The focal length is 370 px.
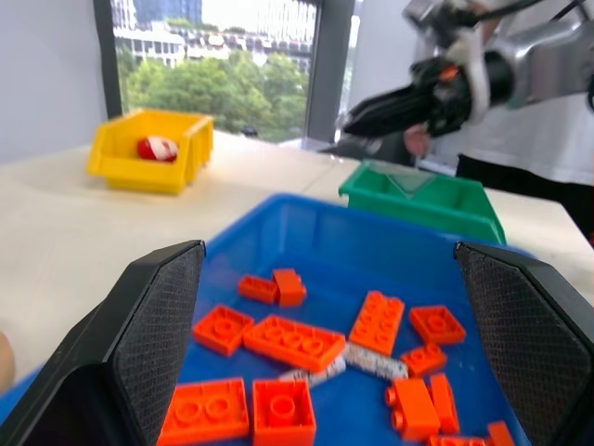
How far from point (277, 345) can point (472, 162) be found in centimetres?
83.6

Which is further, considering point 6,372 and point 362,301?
point 362,301

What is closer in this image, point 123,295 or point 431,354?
point 123,295

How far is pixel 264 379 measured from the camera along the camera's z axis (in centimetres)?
22.9

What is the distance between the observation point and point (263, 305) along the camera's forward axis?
28.9 cm

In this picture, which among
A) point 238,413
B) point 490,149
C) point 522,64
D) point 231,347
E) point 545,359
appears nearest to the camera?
point 545,359

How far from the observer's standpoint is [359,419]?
212 mm

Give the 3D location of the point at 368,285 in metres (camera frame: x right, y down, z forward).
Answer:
(0.065, 0.052, 0.331)

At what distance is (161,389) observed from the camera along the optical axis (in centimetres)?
7.0

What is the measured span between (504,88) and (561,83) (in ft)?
0.18

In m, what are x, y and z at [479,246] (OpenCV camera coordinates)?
(0.047, 0.005, 0.093)

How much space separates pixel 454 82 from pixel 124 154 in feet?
1.46

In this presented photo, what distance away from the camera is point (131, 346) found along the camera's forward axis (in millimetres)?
60

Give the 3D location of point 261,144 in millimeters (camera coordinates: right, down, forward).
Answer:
(-75, -175, 760)

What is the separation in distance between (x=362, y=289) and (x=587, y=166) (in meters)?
0.78

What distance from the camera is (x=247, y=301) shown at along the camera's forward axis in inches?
11.40

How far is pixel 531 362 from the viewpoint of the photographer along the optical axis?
6.8 cm

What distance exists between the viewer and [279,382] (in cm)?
20.5

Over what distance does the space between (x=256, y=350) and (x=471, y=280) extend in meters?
0.18

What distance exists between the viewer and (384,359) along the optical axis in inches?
9.44

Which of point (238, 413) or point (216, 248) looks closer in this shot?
point (238, 413)

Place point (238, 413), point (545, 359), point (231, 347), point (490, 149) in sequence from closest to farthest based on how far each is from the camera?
point (545, 359), point (238, 413), point (231, 347), point (490, 149)
